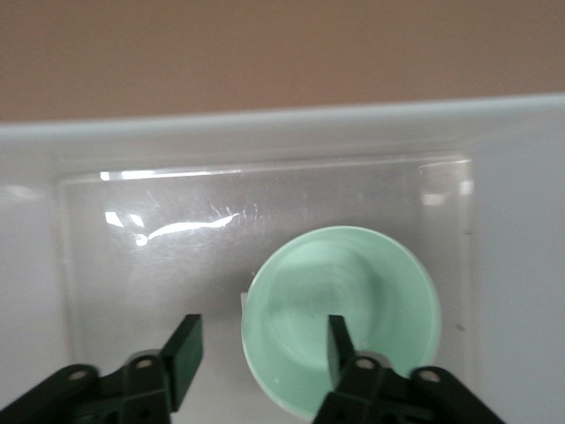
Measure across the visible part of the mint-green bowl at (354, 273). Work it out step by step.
Real size ≈ 12.4 cm
Opposite edges: (245, 353), (427, 273)
Size in pixels = √((427 - 245)² + (353 - 273)²) = 199 px
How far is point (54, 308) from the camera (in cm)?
22.2
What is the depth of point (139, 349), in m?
0.238
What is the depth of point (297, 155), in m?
0.233
